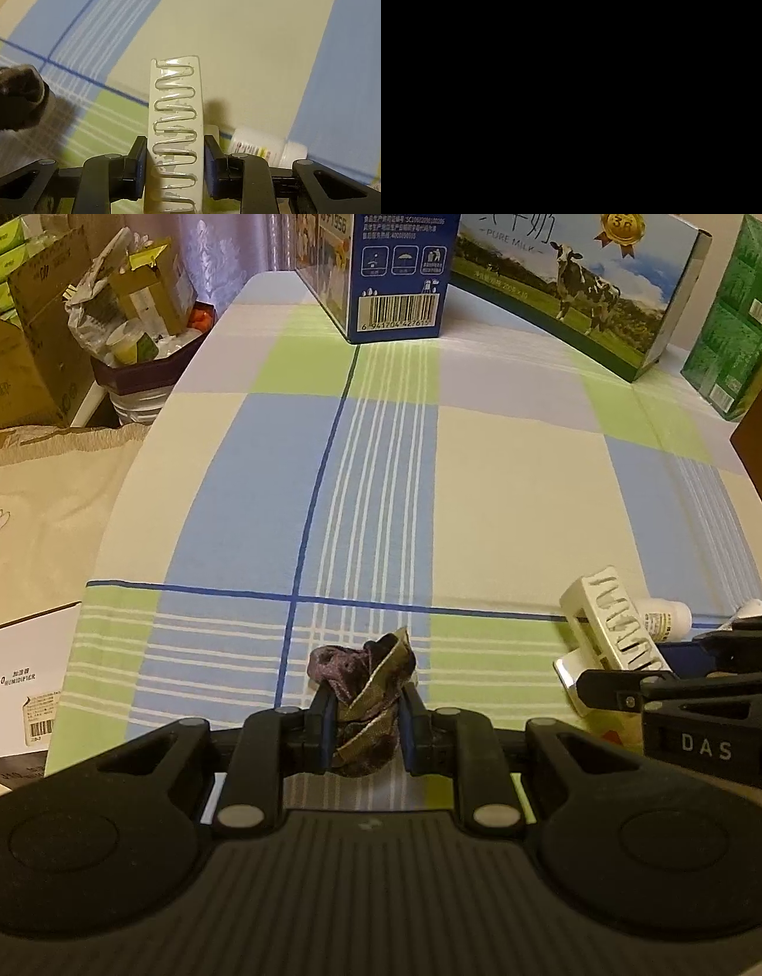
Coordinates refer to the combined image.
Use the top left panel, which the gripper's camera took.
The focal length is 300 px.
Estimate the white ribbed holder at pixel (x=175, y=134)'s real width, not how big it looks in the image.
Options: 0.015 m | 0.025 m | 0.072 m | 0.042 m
0.025 m

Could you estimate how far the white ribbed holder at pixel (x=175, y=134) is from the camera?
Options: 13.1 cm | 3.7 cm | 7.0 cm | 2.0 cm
13.1 cm

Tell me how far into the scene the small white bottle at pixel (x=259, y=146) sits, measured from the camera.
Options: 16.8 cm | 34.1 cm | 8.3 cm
16.8 cm

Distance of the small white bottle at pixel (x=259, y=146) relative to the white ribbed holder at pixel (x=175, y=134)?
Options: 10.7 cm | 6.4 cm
6.4 cm

